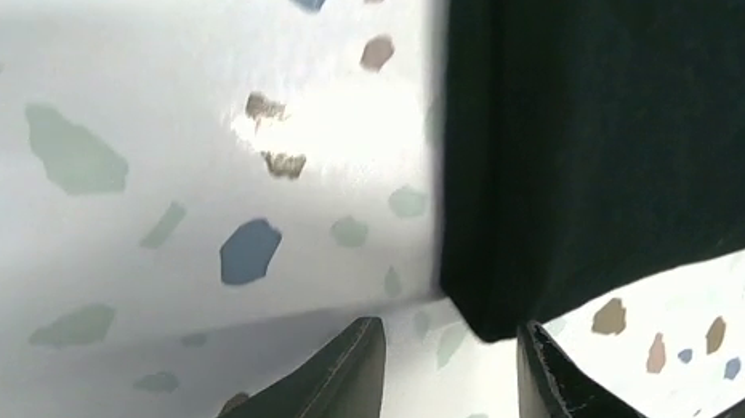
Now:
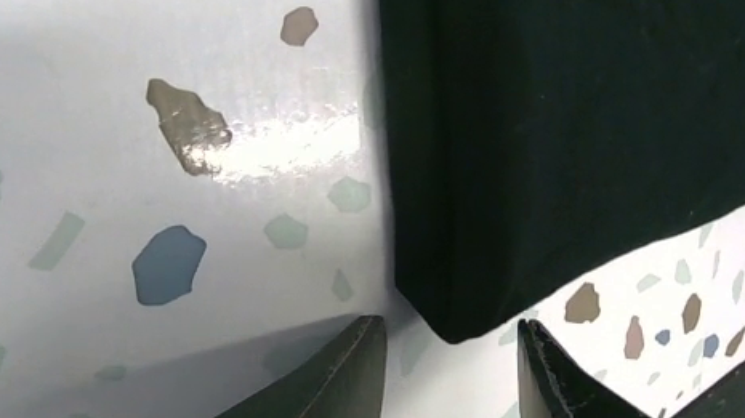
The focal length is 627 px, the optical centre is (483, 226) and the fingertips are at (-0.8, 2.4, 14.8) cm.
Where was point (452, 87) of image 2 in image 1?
[505, 114]
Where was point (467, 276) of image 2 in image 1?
[503, 284]
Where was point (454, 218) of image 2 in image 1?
[497, 231]
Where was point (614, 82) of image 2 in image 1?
[654, 117]
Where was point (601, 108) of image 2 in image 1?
[640, 140]
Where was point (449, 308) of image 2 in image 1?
[486, 311]
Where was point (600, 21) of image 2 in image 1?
[644, 62]
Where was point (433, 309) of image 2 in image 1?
[472, 310]
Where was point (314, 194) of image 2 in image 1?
[377, 200]
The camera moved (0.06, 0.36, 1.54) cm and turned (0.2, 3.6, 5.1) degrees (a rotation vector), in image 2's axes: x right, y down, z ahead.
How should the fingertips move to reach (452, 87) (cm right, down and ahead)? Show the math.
In image 1: (505, 114)
Lens distortion: small
With the camera's turn undone = (505, 114) rotated by (-0.2, -3.6, -5.1) degrees = (456, 116)
Parallax in y = 116 − 87 = 29 px
Pixels from centre = 116 − 226 = -110 px
Depth = (focal length × move down − pixels from centre × move ahead) ÷ parallax = (627 × 0.36 − (-110) × 1.54) ÷ 29 = (225.72 − (-169.4)) ÷ 29 = 395.12 ÷ 29 = 13.6 cm
Right of the camera = (x − centre x) × depth ÷ focal length = (452 − 483) × 13.6 ÷ 627 = -0.7 cm
Down from the camera = (y − centre y) × depth ÷ focal length = (87 − 226) × 13.6 ÷ 627 = -3.0 cm
Offset = (right, down, depth) − fingertips = (-0.7, -3.0, 13.6) − (-0.8, 2.4, 14.8) = (0.1, -5.4, -1.2) cm
Between the fingers? no
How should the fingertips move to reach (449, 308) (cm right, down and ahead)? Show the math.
In image 1: (486, 311)
Lens distortion: small
With the camera's turn undone = (486, 311) rotated by (-0.2, -3.6, -5.1) degrees = (454, 314)
Parallax in y = 314 − 308 = 6 px, too small to triangulate
Estimated depth ≈ 15.3 cm
Right of the camera = (x − centre x) × depth ÷ focal length = (449 − 483) × 15.3 ÷ 627 = -0.8 cm
Down from the camera = (y − centre y) × depth ÷ focal length = (308 − 226) × 15.3 ÷ 627 = 2.0 cm
Offset = (right, down, depth) − fingertips = (-0.8, 2.0, 15.3) − (-0.8, 2.4, 14.8) = (0.0, -0.4, 0.5) cm
Between the fingers? maybe
